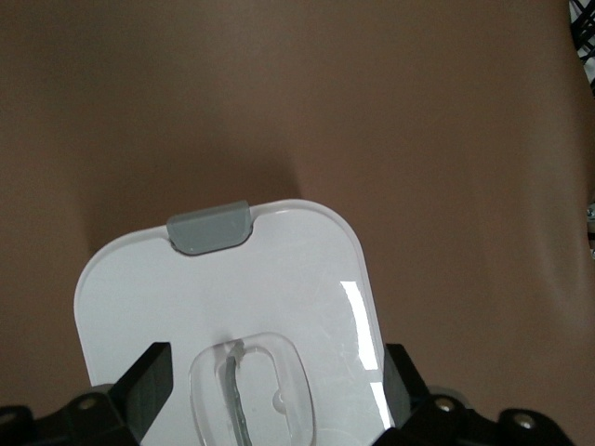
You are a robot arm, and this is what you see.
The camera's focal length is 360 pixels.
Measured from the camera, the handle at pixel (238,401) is 292 millimeters away.
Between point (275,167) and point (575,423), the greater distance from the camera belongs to point (575,423).
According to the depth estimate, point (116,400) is 113 millimeters from the camera.
